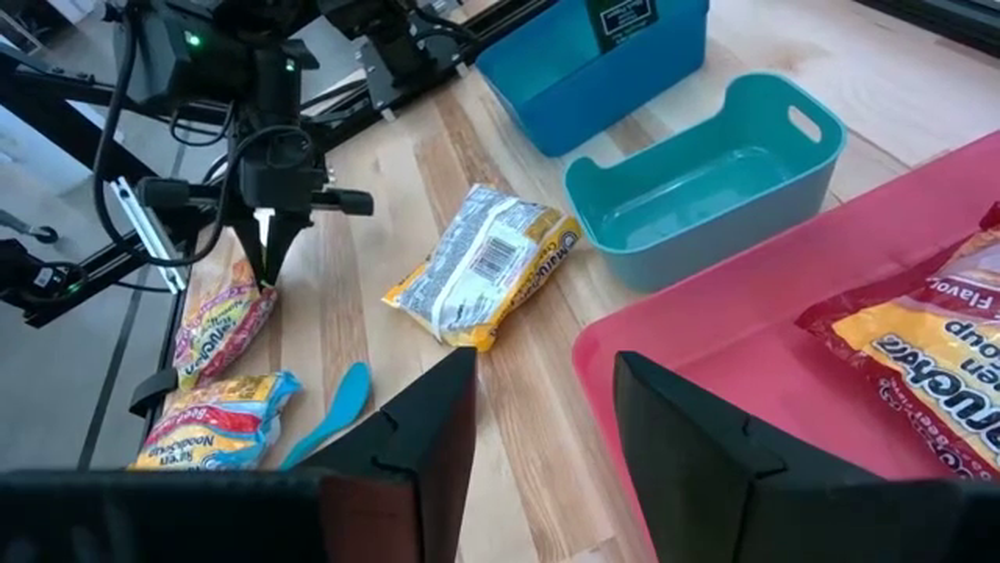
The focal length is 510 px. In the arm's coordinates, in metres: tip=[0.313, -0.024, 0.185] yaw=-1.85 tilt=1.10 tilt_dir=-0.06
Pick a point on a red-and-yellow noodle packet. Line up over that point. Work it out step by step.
Red-and-yellow noodle packet: at (911, 326)
Where the gripper would land: (685, 557)
Offset right in the picture ≈ 0.125 m
Offset up in the picture ≈ 0.078 m
Picture right, in the arm's axes = (cos(yaw), sin(yaw)) = (cos(-1.85), sin(-1.85)) = (-0.276, -0.961)
Picture up, in the arm's axes = (-sin(yaw), cos(yaw)) = (0.961, -0.276)
Move = offset right · picture right + offset up · picture up = 0.125 · (-0.276, -0.961) + 0.078 · (0.961, -0.276) = (0.040, -0.142) m
Goal = tip + move = (0.313, -0.024) + (0.040, -0.142) = (0.353, -0.166) m
Length of the move = √(0.040² + (-0.142)²) = 0.148 m
Lined up to begin with (within 0.02 m)? 0.148 ≥ 0.02, so no
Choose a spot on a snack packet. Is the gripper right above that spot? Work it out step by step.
Snack packet: at (508, 240)
Where the gripper would land: (685, 557)
Offset right in the picture ≈ -0.071 m
Offset up in the picture ≈ 0.202 m
Picture right, in the arm's axes = (cos(yaw), sin(yaw)) = (cos(-1.85), sin(-1.85)) = (-0.276, -0.961)
Picture up, in the arm's axes = (-sin(yaw), cos(yaw)) = (0.961, -0.276)
Move = offset right · picture right + offset up · picture up = -0.071 · (-0.276, -0.961) + 0.202 · (0.961, -0.276) = (0.214, 0.012) m
Goal = tip + move = (0.313, -0.024) + (0.214, 0.012) = (0.527, -0.012) m
Length of the move = √(0.214² + 0.012²) = 0.214 m
Lined up (within 0.02 m)? 0.214 ≥ 0.02, so no
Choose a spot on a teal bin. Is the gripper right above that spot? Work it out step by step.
Teal bin: at (721, 186)
Where the gripper would land: (685, 557)
Offset right in the picture ≈ 0.079 m
Offset up in the picture ≈ 0.230 m
Picture right, in the arm's axes = (cos(yaw), sin(yaw)) = (cos(-1.85), sin(-1.85)) = (-0.276, -0.961)
Picture up, in the arm's axes = (-sin(yaw), cos(yaw)) = (0.961, -0.276)
Move = offset right · picture right + offset up · picture up = 0.079 · (-0.276, -0.961) + 0.230 · (0.961, -0.276) = (0.199, -0.139) m
Goal = tip + move = (0.313, -0.024) + (0.199, -0.139) = (0.512, -0.163) m
Length of the move = √(0.199² + (-0.139)²) = 0.243 m
Lined up (within 0.02 m)? 0.243 ≥ 0.02, so no
